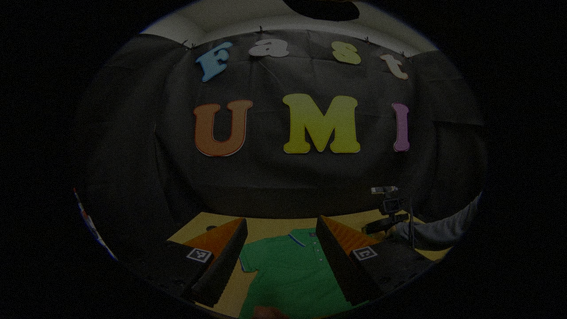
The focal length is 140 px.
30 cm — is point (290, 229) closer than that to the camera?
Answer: no
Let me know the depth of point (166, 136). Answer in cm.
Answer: 54.8 cm
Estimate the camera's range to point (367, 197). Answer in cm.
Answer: 59.0 cm
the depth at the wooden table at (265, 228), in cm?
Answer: 52.7 cm
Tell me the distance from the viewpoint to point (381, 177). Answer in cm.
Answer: 57.0 cm
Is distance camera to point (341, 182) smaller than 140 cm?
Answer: yes
